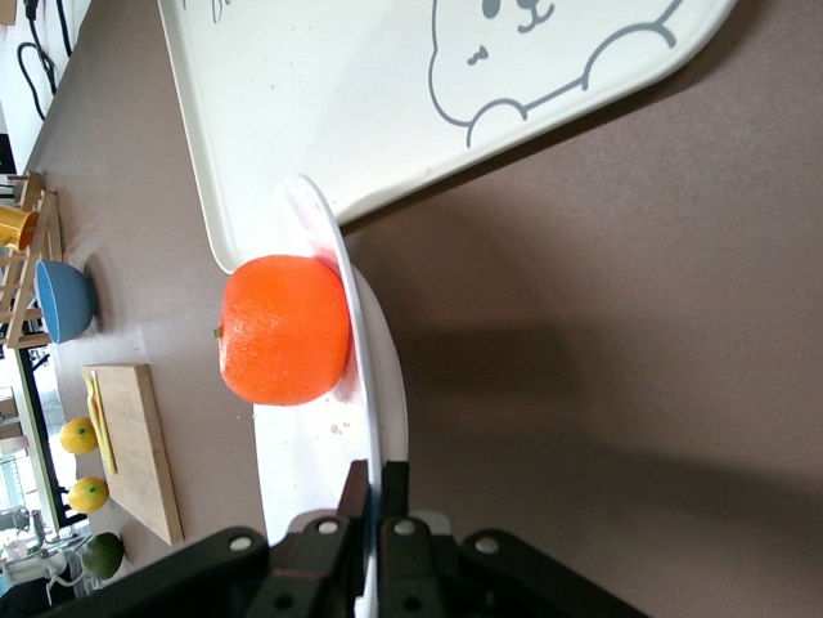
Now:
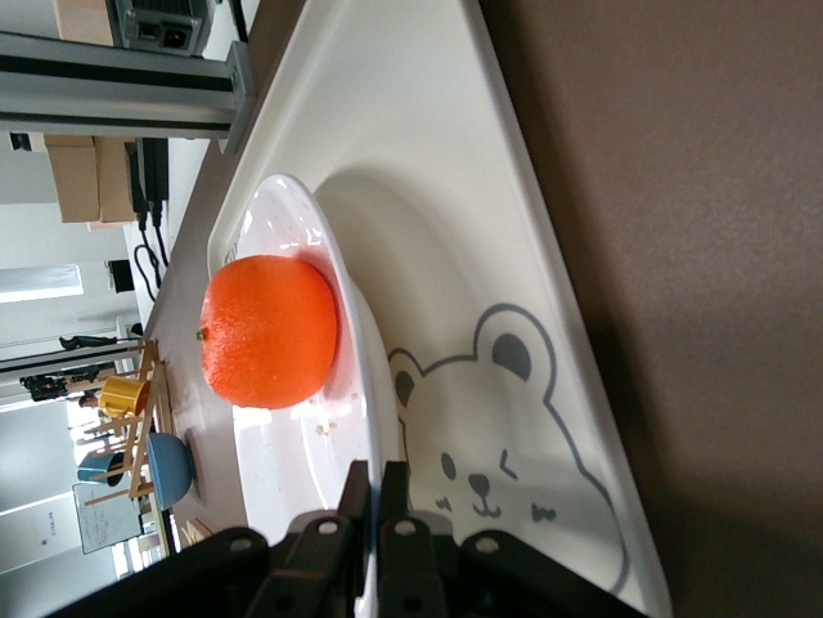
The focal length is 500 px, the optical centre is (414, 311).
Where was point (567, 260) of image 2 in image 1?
out of view
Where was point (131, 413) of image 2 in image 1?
[14, 246]
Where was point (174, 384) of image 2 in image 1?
[72, 211]
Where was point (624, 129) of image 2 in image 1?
out of view
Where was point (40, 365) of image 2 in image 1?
out of view
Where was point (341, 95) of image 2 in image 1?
out of view
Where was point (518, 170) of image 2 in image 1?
out of view
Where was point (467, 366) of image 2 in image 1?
out of view
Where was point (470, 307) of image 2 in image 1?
out of view
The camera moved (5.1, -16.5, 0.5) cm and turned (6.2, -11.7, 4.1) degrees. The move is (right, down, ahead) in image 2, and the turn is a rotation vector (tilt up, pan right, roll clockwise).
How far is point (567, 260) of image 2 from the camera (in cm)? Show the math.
Match in image 1: out of view, so can't triangulate
Depth by eye ~ 13.9 cm
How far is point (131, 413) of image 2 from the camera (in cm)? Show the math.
Match in image 1: (14, 246)
Lens distortion: small
Corrected for the turn = (14, 246) rotated by (-6.2, 11.7, -4.1) degrees = (160, 327)
Parallax in y = 327 - 413 = -86 px
Pixels from centre = 327 - 311 = 16 px
Depth = (focal length * move down - pixels from centre * move ahead) / parallax = (500 * (-16.5) - 16 * 0.5) / (-86) = (-8250 - 8) / (-86) = -8258 / (-86) = 96.0 cm
